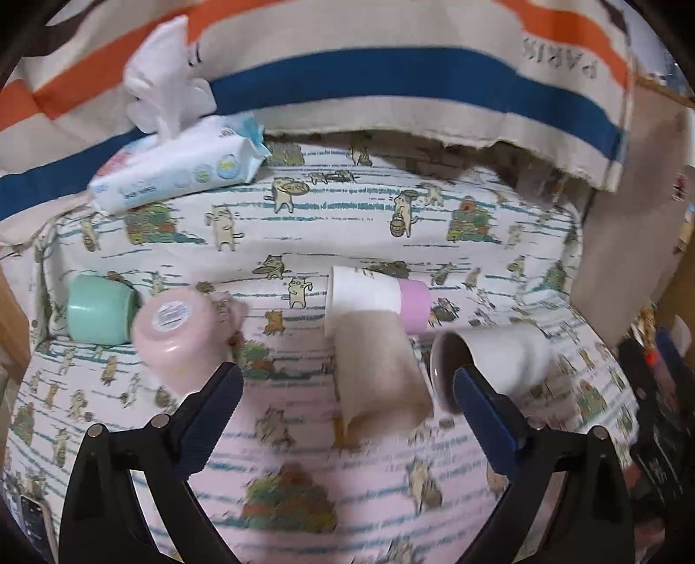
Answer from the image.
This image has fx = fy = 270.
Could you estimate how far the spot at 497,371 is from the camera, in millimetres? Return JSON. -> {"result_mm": 192}
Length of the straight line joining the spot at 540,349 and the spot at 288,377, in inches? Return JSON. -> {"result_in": 10.1}
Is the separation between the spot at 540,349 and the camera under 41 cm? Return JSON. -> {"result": true}
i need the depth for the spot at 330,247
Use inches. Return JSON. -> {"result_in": 11.5}
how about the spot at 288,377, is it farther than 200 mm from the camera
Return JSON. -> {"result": true}
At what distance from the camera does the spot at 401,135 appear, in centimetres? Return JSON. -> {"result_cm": 37.5}
